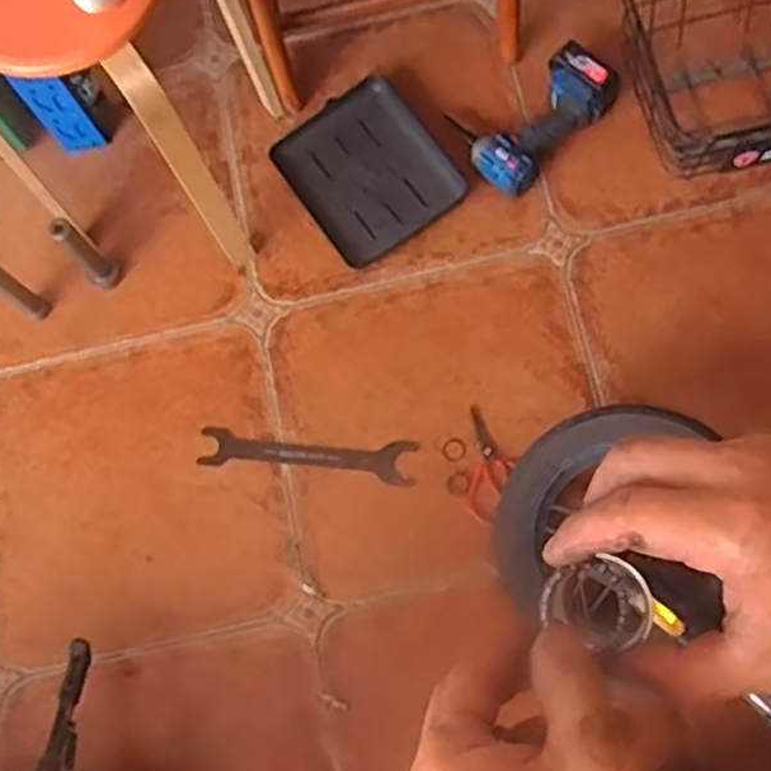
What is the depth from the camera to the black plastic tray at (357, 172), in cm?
139.9
